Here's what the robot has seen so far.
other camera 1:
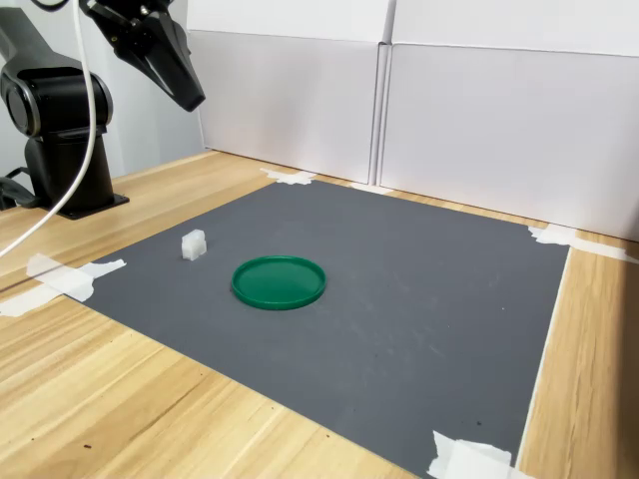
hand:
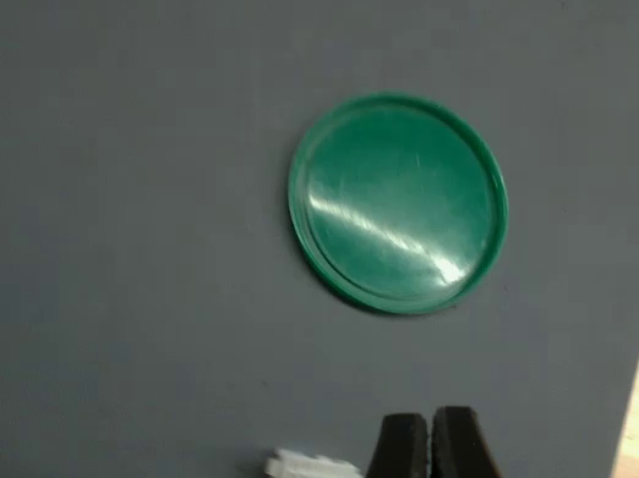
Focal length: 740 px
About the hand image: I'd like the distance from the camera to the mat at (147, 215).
10.3 in
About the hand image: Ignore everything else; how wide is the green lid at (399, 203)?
3.4 in
